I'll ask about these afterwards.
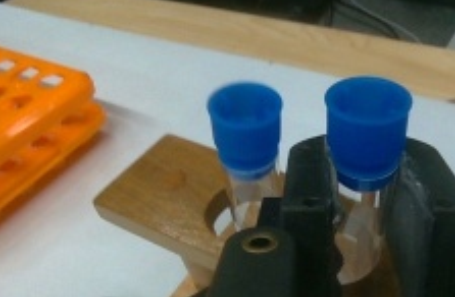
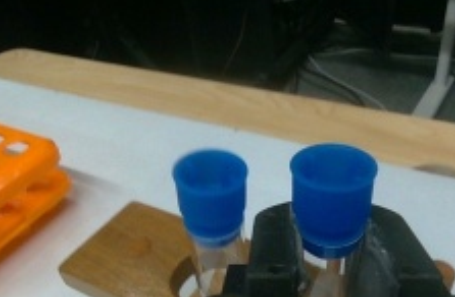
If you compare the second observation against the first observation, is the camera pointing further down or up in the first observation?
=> Down
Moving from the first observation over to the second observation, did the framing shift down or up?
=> Up
